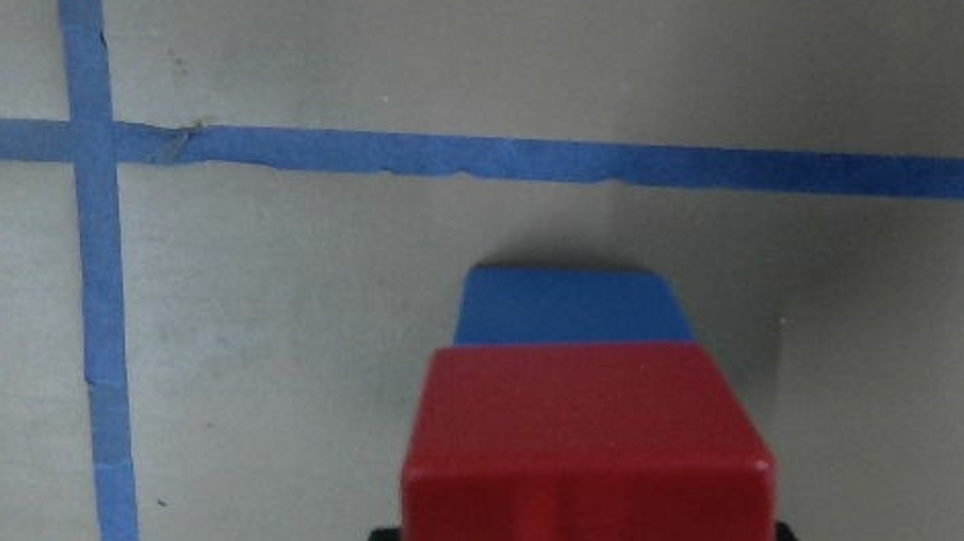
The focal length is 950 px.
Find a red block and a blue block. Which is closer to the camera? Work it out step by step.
Red block: pixel (583, 531), depth ≈ 12.9 cm
Blue block: pixel (575, 304), depth ≈ 20.7 cm
Depths: 12.9 < 20.7
Closer: red block
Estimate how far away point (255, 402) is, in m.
0.240
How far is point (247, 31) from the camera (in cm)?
21.5
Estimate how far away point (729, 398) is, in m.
0.146
